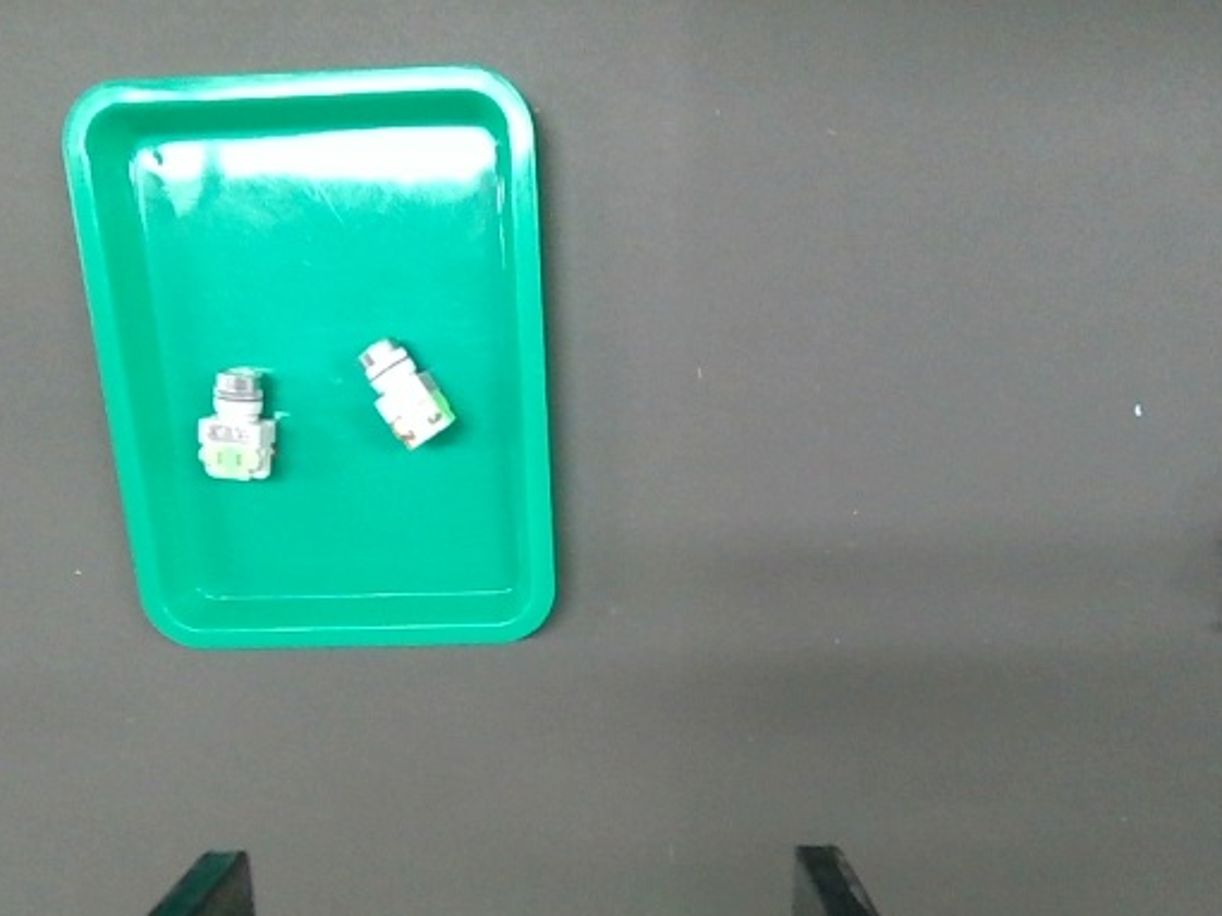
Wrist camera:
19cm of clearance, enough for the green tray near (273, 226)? no
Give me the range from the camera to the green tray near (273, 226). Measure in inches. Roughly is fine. 22
